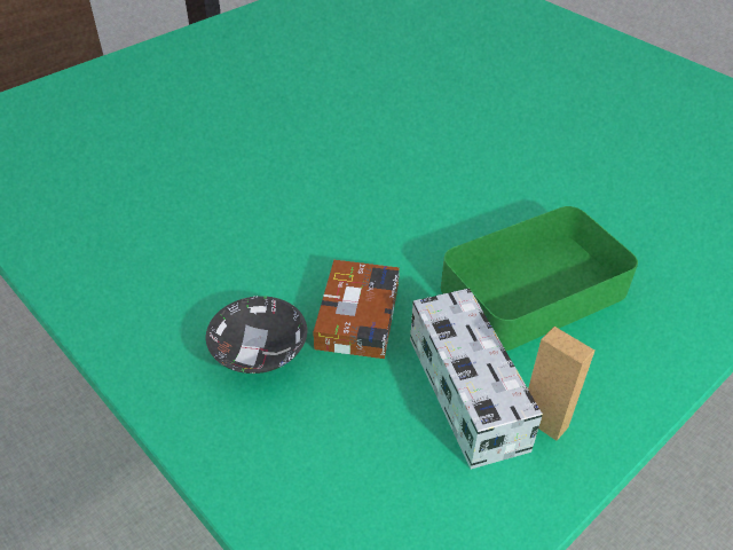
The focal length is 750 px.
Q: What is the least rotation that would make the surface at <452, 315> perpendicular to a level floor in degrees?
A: 90 deg
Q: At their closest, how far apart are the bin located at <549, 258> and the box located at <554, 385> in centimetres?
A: 7.8 cm
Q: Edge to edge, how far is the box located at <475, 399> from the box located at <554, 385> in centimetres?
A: 0.9 cm
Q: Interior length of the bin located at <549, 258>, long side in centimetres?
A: 21.0 cm
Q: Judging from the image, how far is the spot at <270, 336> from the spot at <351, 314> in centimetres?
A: 9.9 cm
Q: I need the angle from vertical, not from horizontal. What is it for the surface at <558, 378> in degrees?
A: 0 deg
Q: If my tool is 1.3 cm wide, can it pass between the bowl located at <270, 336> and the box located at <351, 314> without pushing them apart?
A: No
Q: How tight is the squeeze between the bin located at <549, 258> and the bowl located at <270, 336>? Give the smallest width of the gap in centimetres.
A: 18.3 cm
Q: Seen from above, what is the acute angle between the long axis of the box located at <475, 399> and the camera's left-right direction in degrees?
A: 72 deg
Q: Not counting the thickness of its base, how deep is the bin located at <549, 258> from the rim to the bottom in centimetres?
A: 5.1 cm
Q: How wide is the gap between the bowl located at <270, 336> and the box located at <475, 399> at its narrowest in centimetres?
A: 12.0 cm
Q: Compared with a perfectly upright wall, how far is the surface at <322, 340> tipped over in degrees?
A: 0 deg
